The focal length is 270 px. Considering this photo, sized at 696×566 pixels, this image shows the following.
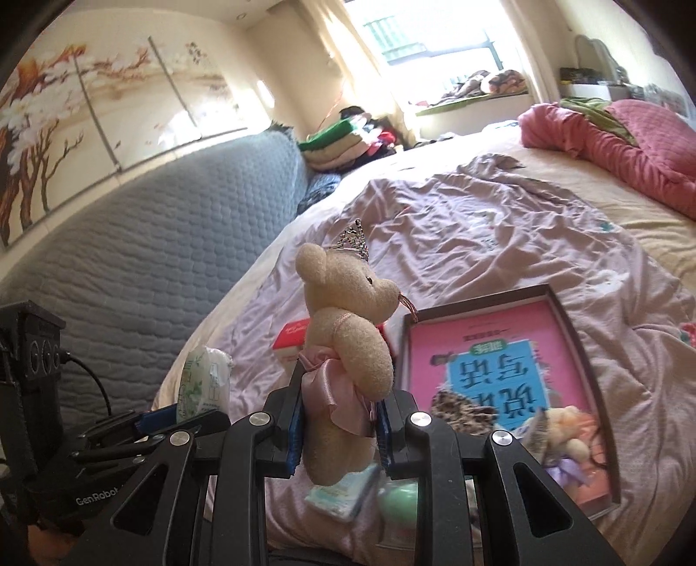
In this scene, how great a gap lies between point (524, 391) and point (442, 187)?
716 mm

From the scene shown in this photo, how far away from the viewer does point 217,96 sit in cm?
133.2

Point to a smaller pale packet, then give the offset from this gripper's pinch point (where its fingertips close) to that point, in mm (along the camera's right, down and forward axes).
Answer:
(344, 492), offset (0, 162, 93)

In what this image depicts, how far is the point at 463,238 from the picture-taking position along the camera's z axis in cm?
51.6

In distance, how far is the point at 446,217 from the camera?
62.6 cm

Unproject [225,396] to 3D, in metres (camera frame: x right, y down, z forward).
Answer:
(-0.074, 0.062, 0.150)

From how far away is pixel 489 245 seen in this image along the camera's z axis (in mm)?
477

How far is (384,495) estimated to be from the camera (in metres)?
0.188

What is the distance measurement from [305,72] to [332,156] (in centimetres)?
143.9

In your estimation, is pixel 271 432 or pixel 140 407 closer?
pixel 271 432

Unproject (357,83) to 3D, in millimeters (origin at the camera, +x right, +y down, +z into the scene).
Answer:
(140, -2096, 2016)

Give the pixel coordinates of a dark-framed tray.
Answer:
(578,349)

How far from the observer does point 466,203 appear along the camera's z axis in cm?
64.8

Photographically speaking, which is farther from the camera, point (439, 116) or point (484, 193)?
point (439, 116)

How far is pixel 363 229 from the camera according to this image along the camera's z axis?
29.15 inches

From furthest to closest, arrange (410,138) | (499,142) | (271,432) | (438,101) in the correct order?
(438,101), (410,138), (499,142), (271,432)

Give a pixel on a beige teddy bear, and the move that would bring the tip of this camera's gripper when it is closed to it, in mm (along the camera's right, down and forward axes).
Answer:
(348,339), offset (1, -22, -38)

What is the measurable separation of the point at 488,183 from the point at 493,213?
0.166 metres

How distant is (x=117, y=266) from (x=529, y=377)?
949 mm

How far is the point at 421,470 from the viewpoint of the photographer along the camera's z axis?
2.40 inches
